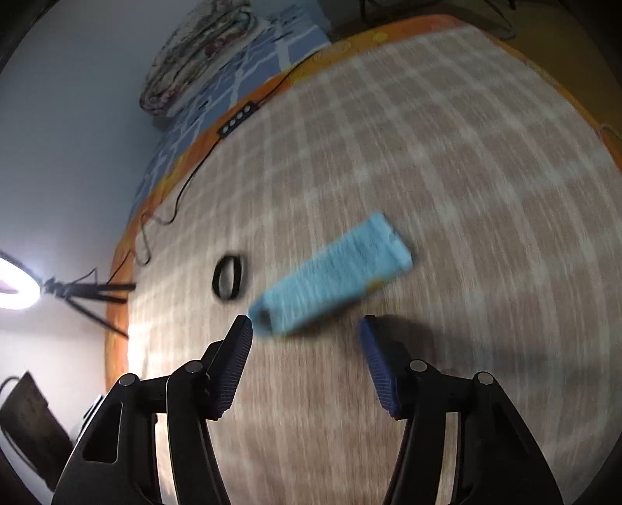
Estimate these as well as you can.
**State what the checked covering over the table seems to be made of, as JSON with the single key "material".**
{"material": "fabric"}

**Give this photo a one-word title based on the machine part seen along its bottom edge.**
Gripper

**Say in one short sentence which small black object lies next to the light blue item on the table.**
A black ring-shaped object lies next to the light blue item.

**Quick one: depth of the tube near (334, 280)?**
5.2in

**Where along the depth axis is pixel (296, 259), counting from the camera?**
6.4in

